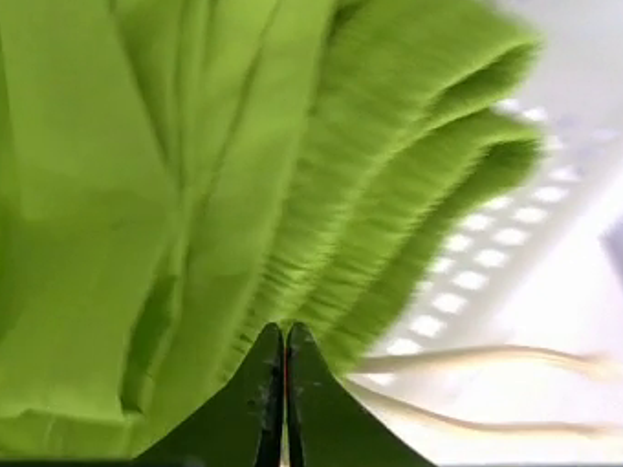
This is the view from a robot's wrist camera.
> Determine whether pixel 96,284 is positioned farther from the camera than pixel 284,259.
Nope
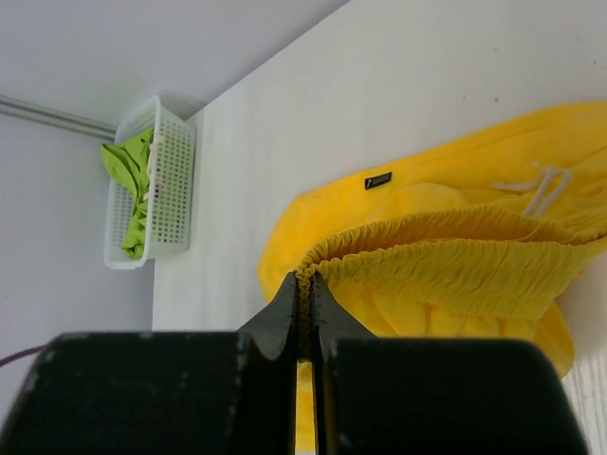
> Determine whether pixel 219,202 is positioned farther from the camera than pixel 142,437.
Yep
